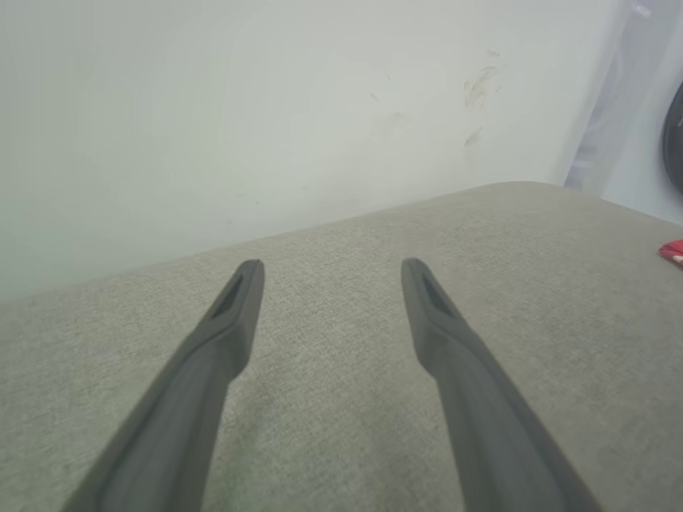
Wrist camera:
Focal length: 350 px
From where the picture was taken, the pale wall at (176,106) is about 35 centimetres away.
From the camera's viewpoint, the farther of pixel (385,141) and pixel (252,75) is pixel (385,141).
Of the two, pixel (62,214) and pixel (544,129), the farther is pixel (544,129).
